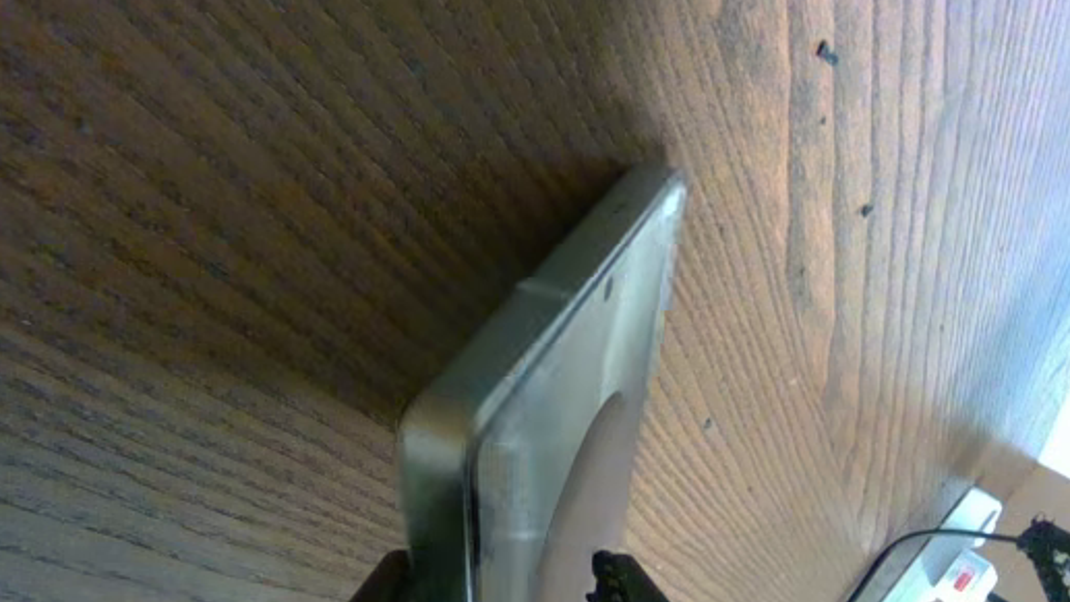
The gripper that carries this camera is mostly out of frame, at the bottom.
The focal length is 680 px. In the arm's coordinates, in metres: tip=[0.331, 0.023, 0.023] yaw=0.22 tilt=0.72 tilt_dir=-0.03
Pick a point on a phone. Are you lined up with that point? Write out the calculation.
Phone: at (549, 427)
Spot straight below the gripper: (509, 572)
Error right in the image ~ 0.013 m
Error up in the image ~ 0.017 m
Image right, in the arm's axes = (cos(yaw), sin(yaw)) = (cos(0.22), sin(0.22)) = (0.976, 0.218)
Image up, in the arm's axes = (-sin(yaw), cos(yaw)) = (-0.218, 0.976)
Move = error right * image right + error up * image up = 0.013 * (0.976, 0.218) + 0.017 * (-0.218, 0.976) = (0.009, 0.019) m
Goal = tip + move = (0.331, 0.023) + (0.009, 0.019) = (0.340, 0.042) m
Length of the move = sqrt(0.009**2 + 0.019**2) = 0.021 m
Lined up (within 0.02 m)? 0.021 >= 0.02, so no
